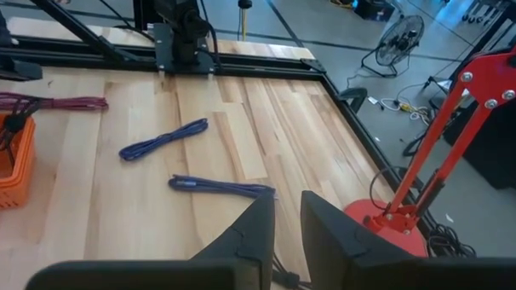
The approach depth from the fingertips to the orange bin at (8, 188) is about 18.3 centimetres.
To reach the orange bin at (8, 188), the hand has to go left.
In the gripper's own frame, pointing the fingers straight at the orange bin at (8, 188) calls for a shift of 30.1 centimetres left and 8.9 centimetres down.
